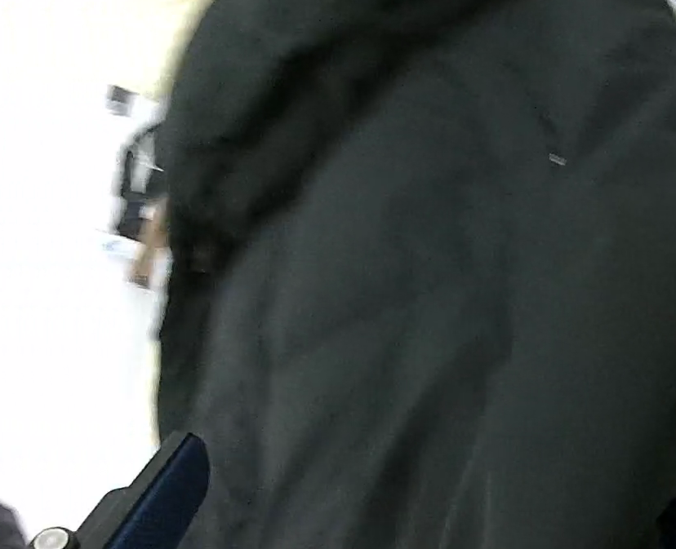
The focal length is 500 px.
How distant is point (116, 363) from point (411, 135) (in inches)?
55.48

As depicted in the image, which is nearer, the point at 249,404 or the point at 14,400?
the point at 249,404

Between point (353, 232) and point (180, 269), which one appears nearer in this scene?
point (353, 232)

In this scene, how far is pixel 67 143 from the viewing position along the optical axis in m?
1.60

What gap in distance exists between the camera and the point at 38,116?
1.48 metres

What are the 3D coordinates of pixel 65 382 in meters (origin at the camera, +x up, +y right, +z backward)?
(-0.301, -0.809, -1.296)

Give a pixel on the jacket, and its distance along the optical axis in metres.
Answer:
(462, 285), 0.187 metres

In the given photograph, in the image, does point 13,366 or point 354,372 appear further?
point 13,366

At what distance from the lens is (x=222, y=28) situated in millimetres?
345

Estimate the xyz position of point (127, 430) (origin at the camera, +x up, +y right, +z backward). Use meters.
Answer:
(-0.448, -0.636, -1.350)

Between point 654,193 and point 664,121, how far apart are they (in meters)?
0.03

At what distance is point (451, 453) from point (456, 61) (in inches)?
8.10

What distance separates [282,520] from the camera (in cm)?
21.9

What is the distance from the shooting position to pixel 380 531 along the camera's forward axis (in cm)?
16.1

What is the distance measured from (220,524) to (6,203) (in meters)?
1.57

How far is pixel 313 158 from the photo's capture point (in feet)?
1.20

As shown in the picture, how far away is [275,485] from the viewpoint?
23.1cm

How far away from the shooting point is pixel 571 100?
0.17 metres
